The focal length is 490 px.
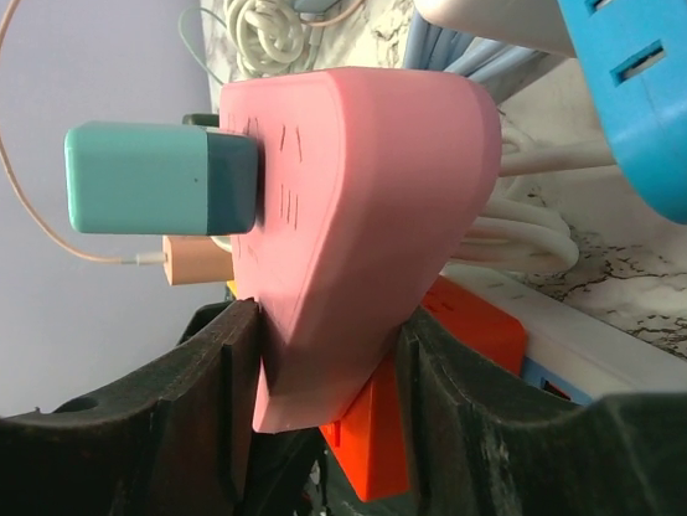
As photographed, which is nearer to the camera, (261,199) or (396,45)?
(261,199)

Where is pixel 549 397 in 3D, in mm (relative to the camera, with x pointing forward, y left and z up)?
(75, -32, -22)

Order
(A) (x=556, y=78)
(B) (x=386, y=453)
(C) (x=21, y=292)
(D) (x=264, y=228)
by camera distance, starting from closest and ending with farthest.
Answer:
(D) (x=264, y=228) → (B) (x=386, y=453) → (A) (x=556, y=78) → (C) (x=21, y=292)

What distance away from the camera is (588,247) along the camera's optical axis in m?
0.18

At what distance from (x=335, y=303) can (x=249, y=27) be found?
315 millimetres

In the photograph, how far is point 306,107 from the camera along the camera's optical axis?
0.09m

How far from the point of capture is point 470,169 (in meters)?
0.08

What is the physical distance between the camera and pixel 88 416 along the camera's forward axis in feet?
0.22

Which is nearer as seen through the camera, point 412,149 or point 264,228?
point 412,149

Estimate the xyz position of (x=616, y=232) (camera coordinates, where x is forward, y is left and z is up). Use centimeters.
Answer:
(16.8, -9.6, 0.9)

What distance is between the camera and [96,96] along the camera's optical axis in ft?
2.55

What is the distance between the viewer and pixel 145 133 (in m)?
0.12

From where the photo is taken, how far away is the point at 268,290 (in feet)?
0.42

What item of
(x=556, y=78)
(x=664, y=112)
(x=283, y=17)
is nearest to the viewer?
(x=664, y=112)

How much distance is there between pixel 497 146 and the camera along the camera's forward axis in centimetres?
8.4

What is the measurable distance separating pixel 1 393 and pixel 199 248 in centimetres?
59.8

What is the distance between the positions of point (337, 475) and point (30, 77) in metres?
0.74

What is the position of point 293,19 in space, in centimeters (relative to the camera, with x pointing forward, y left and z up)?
(34.0, 3.5, 16.9)

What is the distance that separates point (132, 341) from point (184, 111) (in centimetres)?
39.1

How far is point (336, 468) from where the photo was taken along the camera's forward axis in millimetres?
430

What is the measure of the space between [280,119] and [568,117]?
0.407 feet

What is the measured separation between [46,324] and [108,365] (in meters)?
0.11

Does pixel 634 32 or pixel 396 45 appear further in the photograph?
pixel 396 45
